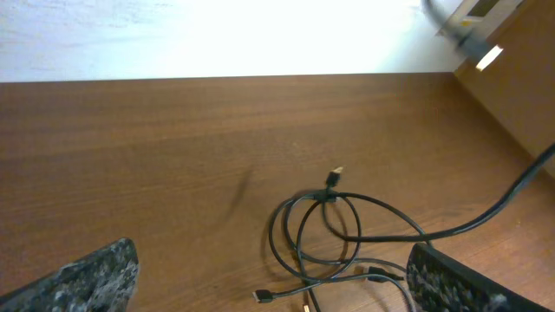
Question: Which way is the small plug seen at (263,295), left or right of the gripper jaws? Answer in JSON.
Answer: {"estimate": "left"}

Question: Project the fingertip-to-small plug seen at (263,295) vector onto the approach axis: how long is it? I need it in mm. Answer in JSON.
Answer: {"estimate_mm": 182}

